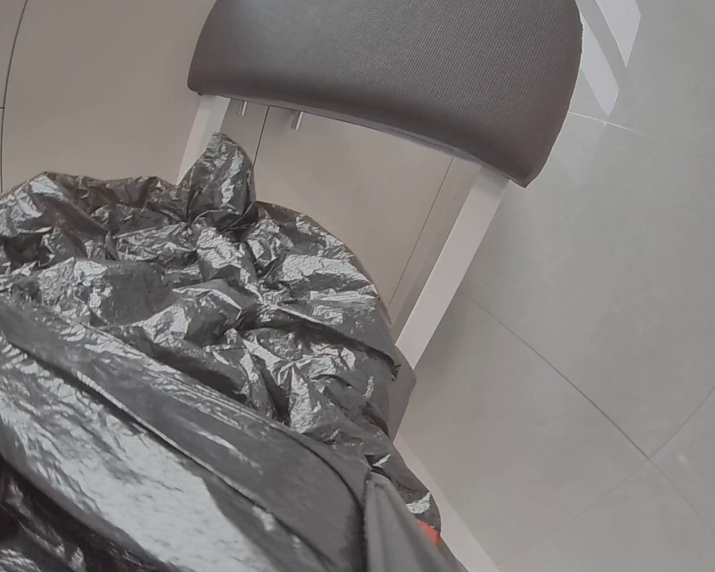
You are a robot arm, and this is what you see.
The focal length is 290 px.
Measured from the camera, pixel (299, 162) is 447 mm away.
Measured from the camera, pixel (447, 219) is 652 mm away.
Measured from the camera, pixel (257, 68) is 247 mm away.
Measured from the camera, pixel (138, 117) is 308 mm away.
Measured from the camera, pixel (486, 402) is 534 mm away.
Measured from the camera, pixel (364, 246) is 594 mm away.
